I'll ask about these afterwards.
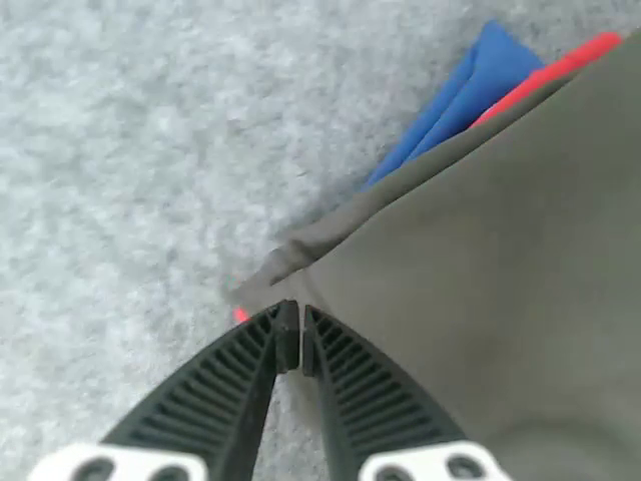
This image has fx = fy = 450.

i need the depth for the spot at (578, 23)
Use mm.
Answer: About 191 mm
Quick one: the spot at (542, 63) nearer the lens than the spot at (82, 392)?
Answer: Yes
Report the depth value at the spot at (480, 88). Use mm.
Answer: About 179 mm
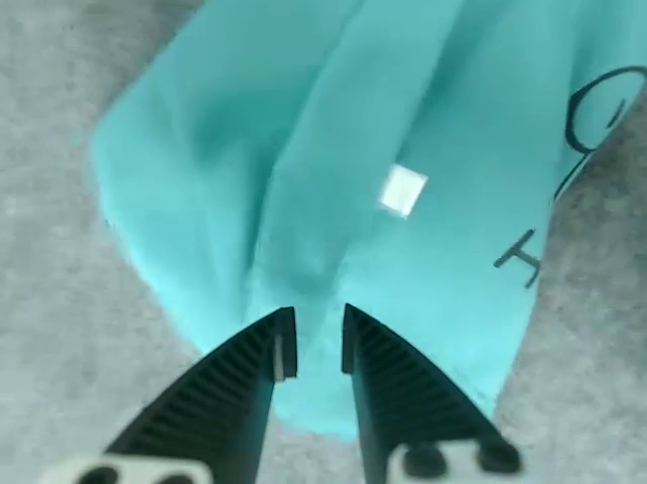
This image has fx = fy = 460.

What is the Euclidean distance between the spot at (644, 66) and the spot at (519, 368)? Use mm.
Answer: About 132 mm
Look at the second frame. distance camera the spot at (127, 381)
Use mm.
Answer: About 216 mm
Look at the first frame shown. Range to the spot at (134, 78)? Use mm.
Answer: About 191 mm
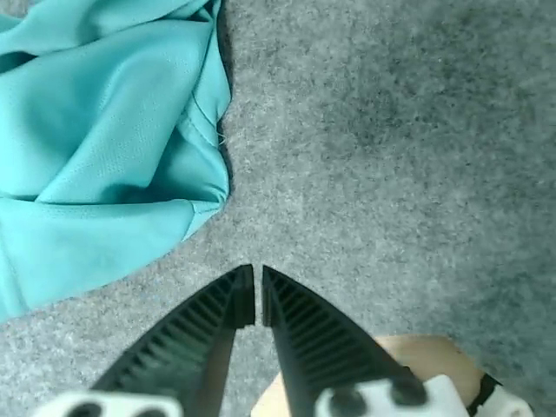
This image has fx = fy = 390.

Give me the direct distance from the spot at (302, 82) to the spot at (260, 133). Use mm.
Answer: About 34 mm
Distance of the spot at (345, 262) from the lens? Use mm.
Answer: About 230 mm
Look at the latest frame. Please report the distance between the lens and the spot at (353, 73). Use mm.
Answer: About 198 mm
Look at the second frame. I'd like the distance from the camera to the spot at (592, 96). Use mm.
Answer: About 145 mm
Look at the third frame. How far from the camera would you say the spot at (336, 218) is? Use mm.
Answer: About 221 mm
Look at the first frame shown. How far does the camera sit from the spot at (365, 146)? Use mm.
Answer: About 200 mm
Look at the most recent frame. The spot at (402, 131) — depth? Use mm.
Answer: About 205 mm
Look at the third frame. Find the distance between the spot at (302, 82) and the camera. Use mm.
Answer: About 200 mm
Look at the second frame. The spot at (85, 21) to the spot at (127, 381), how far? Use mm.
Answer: About 153 mm
